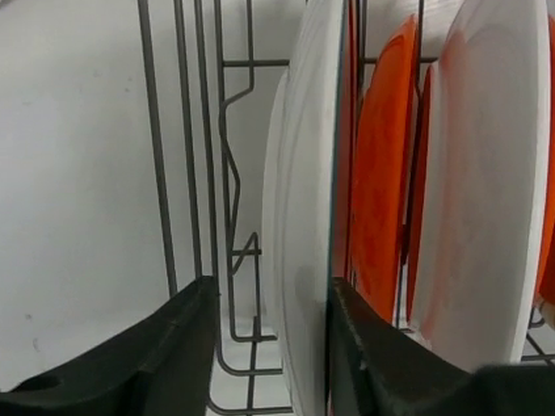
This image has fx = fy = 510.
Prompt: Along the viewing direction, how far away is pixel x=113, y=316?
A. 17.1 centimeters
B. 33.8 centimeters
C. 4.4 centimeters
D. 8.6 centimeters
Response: B.

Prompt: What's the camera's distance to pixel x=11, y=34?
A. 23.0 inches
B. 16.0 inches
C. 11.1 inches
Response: C.

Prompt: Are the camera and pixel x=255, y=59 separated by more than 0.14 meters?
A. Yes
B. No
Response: A.

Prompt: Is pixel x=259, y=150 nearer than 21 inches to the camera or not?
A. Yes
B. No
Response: A.

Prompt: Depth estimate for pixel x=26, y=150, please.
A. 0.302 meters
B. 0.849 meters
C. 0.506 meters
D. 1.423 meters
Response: A.

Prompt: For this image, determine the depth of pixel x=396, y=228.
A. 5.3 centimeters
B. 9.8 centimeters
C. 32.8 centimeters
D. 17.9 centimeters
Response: D.

